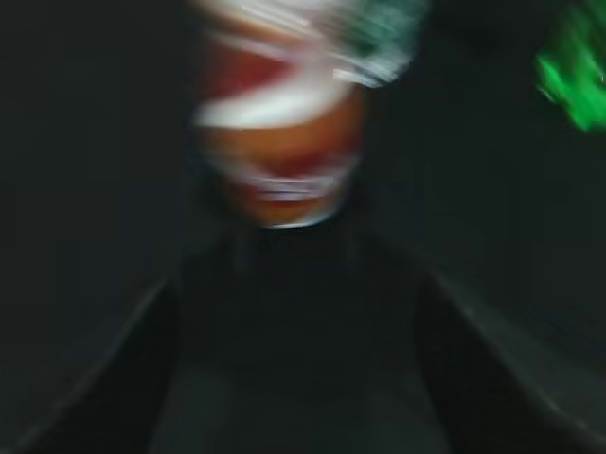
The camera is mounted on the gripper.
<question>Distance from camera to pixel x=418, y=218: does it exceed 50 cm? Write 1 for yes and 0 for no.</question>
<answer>0</answer>
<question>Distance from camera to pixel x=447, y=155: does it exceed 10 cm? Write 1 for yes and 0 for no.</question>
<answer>1</answer>
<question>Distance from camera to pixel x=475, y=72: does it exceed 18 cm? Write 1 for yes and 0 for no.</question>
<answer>1</answer>
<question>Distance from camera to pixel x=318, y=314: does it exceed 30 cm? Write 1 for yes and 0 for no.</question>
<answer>0</answer>
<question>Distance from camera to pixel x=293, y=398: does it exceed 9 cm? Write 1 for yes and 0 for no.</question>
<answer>1</answer>
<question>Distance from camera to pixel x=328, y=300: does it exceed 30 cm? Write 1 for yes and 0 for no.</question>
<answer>0</answer>
